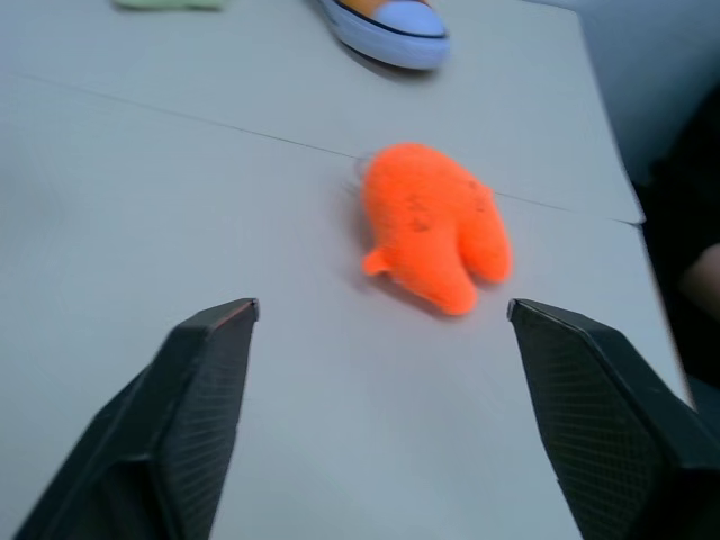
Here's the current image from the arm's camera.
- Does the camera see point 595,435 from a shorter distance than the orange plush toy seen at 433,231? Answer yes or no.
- yes
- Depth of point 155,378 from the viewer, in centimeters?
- Maybe 6.5 cm.
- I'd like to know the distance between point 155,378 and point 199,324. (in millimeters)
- About 15 mm apart.
